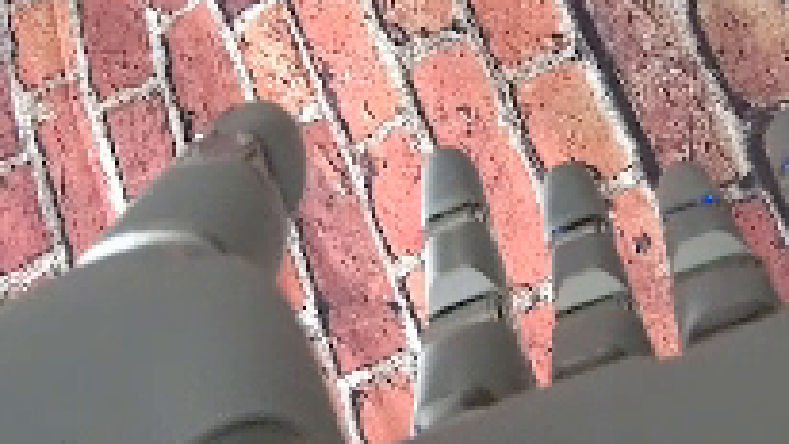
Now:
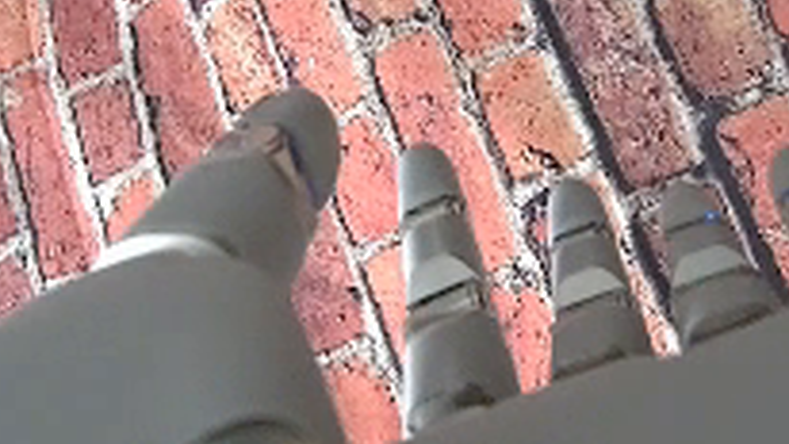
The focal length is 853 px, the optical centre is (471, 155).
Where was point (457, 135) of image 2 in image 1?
[497, 147]
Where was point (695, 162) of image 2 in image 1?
[741, 173]
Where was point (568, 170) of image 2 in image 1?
[611, 182]
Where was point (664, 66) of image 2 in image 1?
[708, 75]
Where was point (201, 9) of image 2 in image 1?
[234, 21]
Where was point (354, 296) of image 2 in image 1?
[394, 312]
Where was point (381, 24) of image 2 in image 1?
[417, 36]
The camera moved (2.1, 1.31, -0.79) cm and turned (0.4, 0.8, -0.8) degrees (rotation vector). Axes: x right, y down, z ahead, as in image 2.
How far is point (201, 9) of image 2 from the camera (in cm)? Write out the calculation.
Same point in image 1: (234, 21)
Lens distortion: small, but non-square pixels can throw off triangulation
Estimated depth ~ 73.5 cm
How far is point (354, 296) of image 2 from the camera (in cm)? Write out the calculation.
Same point in image 1: (394, 312)
Lens distortion: small, but non-square pixels can throw off triangulation
Estimated depth ~ 65.2 cm
